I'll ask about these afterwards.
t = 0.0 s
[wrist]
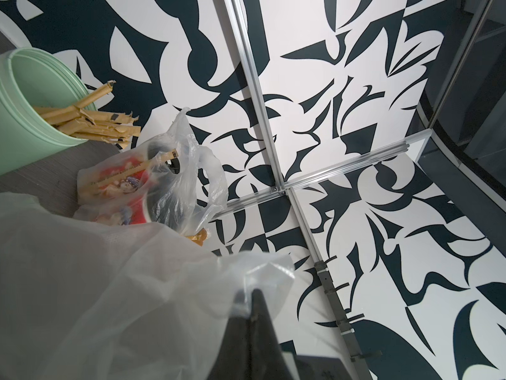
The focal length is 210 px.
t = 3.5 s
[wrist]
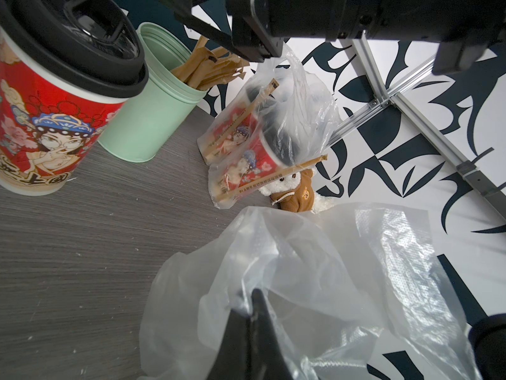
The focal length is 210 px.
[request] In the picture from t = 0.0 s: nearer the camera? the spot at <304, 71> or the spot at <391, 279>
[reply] the spot at <304, 71>
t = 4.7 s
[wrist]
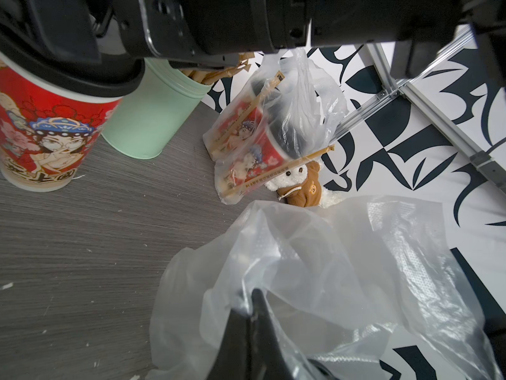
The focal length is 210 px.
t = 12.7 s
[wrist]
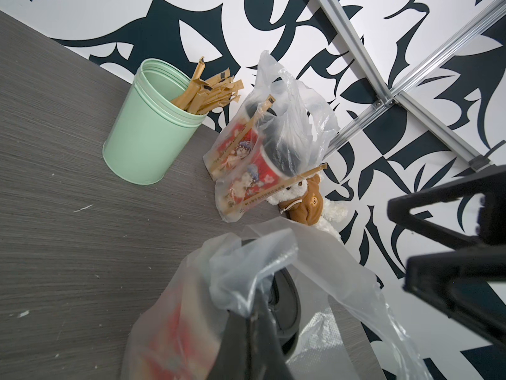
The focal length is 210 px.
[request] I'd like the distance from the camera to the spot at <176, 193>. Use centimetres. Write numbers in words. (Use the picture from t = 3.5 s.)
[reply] thirty-seven centimetres
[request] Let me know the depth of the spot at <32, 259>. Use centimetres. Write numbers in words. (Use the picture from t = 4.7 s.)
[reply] nineteen centimetres
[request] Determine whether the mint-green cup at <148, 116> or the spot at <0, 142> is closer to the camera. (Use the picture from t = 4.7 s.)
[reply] the spot at <0, 142>
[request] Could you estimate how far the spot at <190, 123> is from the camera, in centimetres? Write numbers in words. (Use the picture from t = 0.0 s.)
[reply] sixty centimetres
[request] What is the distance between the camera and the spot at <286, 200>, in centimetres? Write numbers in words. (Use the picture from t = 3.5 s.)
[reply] sixty-two centimetres
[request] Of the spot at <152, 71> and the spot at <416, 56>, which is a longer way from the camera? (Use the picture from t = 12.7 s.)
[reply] the spot at <416, 56>
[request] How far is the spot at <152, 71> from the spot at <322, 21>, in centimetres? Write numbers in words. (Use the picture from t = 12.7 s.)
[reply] forty-five centimetres
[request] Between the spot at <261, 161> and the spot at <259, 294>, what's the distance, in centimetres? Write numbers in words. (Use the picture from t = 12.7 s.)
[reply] twenty-nine centimetres
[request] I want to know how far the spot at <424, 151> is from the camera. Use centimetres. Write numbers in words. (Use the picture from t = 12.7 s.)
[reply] sixty-six centimetres
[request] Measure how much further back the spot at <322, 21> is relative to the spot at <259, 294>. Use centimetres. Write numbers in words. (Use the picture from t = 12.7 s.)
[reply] forty-three centimetres
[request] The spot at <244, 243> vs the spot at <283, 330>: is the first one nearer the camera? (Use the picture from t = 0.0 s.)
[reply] no
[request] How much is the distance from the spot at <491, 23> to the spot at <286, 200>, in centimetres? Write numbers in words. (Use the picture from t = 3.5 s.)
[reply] fifty-three centimetres
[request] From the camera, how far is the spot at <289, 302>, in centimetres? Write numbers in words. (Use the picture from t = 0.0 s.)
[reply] seventy centimetres
